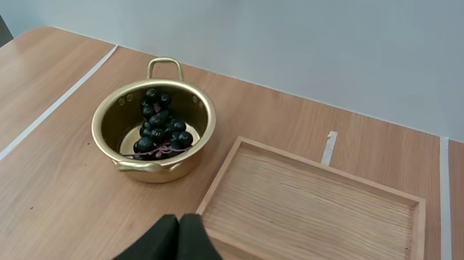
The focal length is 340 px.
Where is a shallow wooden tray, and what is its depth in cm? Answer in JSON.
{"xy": [340, 233], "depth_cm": 41.2}
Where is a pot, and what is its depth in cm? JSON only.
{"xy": [117, 119], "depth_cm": 49.4}
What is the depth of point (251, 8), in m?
0.505
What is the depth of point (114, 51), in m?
0.674
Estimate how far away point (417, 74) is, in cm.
47.4
